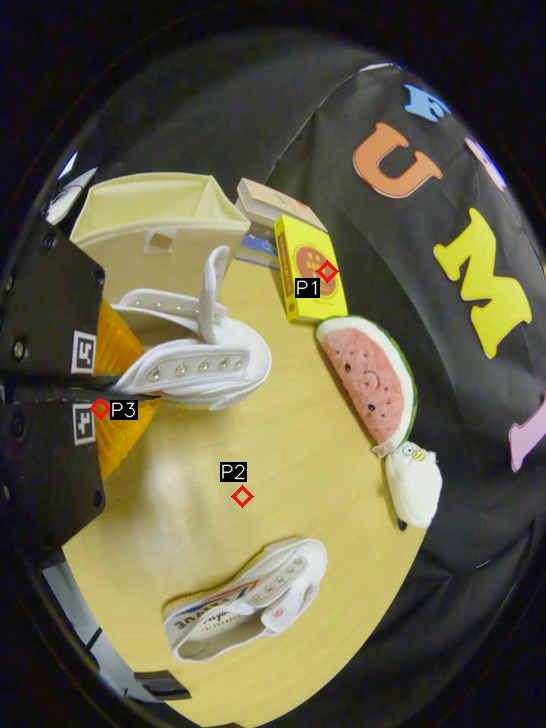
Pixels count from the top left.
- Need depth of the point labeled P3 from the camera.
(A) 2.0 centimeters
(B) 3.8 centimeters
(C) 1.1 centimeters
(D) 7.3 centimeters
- (D)
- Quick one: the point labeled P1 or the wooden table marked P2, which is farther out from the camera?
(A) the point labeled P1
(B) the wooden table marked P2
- (A)
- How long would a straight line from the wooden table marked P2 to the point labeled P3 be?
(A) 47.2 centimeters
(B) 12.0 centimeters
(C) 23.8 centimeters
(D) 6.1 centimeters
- (C)
